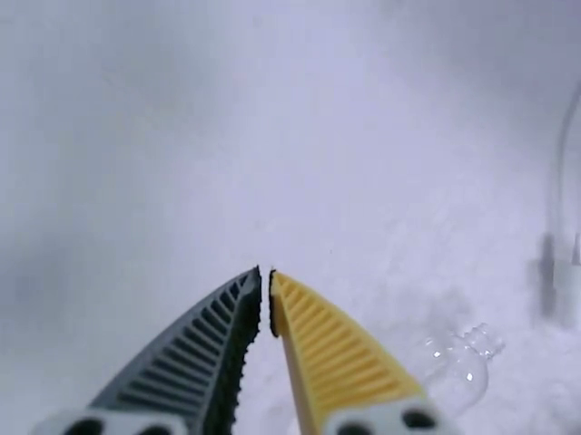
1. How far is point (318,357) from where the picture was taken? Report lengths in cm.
approx. 9.8 cm
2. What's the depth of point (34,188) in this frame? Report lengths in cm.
approx. 25.7 cm
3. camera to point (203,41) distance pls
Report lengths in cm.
approx. 27.1 cm
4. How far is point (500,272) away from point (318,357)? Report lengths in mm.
approx. 196 mm
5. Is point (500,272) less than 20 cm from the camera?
no
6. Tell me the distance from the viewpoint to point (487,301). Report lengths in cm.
approx. 24.9 cm
